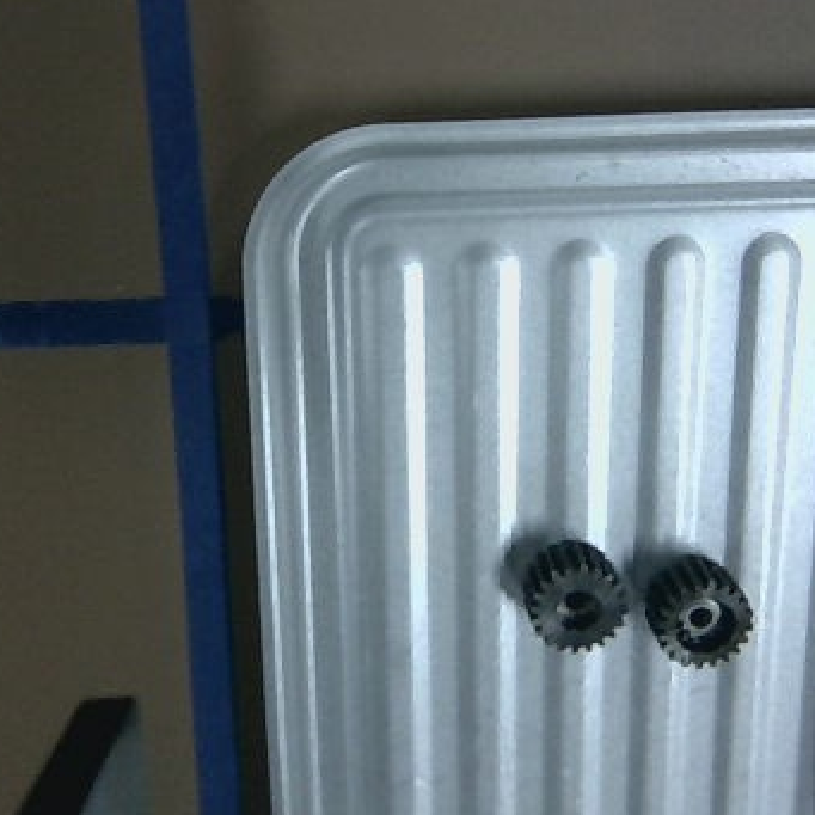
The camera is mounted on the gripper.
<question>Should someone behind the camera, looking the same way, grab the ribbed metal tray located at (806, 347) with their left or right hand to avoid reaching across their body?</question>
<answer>right</answer>
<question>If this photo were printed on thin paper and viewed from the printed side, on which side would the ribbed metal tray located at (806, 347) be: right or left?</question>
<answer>right</answer>
